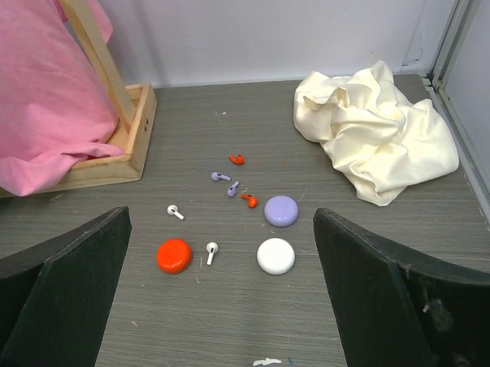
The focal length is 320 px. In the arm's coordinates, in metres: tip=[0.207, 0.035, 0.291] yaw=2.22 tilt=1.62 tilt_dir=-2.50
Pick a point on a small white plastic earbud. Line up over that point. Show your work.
Small white plastic earbud: pixel (173, 209)
Spot straight below the gripper: (263, 361)
Offset right in the picture: about -0.124 m
Offset up in the picture: about 0.214 m
Picture right, in the arm's axes = (cos(yaw), sin(yaw)) = (cos(2.22), sin(2.22)) = (-0.605, 0.797)
Picture up, in the arm's axes = (-sin(yaw), cos(yaw)) = (-0.797, -0.605)
Move = offset right * picture right + offset up * picture up = -0.124 * (-0.605, 0.797) + 0.214 * (-0.797, -0.605) = (-0.096, -0.228) m
Target = tip + move = (0.207, 0.035) + (-0.096, -0.228) = (0.111, -0.193) m
Length of the move = sqrt((-0.096)^2 + (-0.228)^2) = 0.247 m
Already lined up (within 0.02 m)? 0.247 >= 0.02, so no
